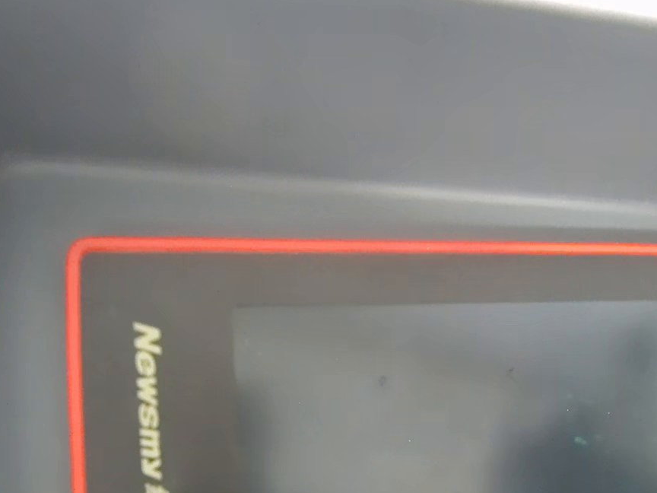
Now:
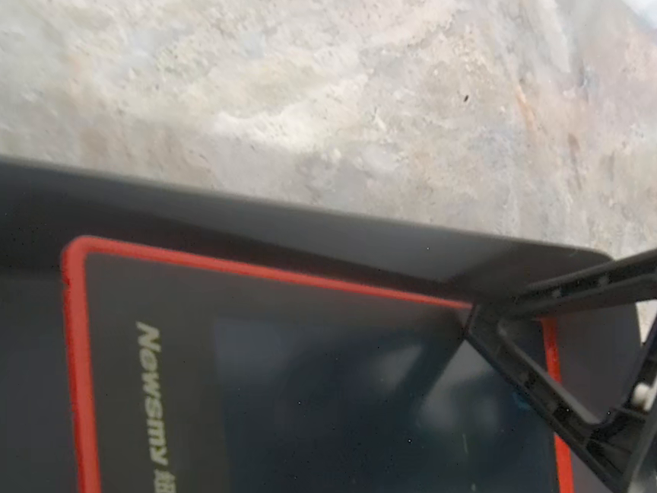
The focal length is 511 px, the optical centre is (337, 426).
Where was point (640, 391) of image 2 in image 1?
moved
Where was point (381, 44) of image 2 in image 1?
out of view
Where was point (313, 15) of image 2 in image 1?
out of view
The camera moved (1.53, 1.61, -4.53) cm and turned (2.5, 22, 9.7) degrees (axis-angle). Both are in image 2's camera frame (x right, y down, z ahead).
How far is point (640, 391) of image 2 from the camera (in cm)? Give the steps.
Same point in image 1: it moved, so can't triangulate
Depth by eye ≈ 14.3 cm
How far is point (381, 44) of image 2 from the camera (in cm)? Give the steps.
Same point in image 1: out of view, so can't triangulate
Depth by eye ≈ 20.9 cm
